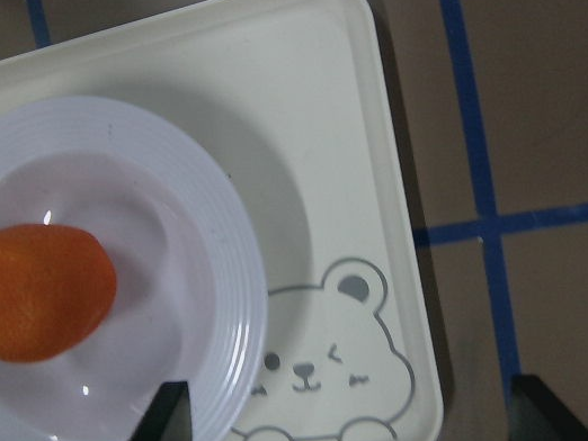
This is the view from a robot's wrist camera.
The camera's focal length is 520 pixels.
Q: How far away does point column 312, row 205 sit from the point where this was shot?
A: 28.3 centimeters
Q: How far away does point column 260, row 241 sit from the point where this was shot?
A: 29.2 centimeters
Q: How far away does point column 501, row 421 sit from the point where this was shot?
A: 26.8 centimeters
